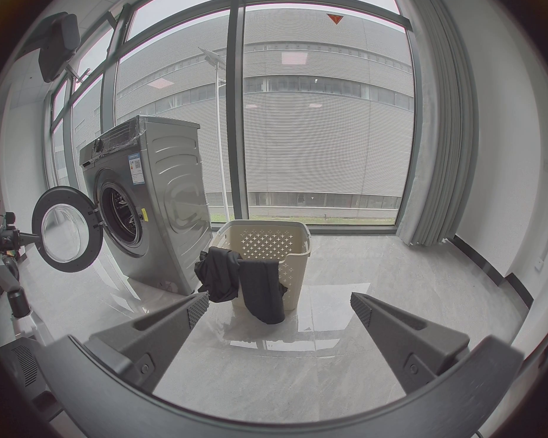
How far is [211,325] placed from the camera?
568 mm

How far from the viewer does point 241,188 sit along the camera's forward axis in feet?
3.66

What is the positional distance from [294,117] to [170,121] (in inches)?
32.28

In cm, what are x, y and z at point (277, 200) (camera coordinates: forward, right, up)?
(124.8, 2.6, 15.4)

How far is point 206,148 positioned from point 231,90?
479 millimetres

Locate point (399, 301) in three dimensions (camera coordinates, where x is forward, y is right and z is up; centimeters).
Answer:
(59.9, 65.6, -44.0)

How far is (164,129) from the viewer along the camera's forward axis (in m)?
0.46

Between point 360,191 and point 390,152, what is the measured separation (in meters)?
0.43

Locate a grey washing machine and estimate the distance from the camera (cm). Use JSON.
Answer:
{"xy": [151, 198], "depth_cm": 45.9}

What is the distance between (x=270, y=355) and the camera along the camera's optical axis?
462mm

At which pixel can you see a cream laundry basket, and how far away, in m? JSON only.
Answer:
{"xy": [269, 249], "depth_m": 0.779}

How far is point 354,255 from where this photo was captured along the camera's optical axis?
991mm

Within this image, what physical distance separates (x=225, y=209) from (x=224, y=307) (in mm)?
824

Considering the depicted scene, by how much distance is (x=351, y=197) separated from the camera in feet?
3.93

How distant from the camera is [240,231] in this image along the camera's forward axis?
0.74 meters

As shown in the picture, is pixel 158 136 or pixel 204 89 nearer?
pixel 158 136

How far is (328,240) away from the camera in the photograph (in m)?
1.17

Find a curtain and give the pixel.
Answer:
[434, 137]

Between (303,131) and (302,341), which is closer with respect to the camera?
(302,341)
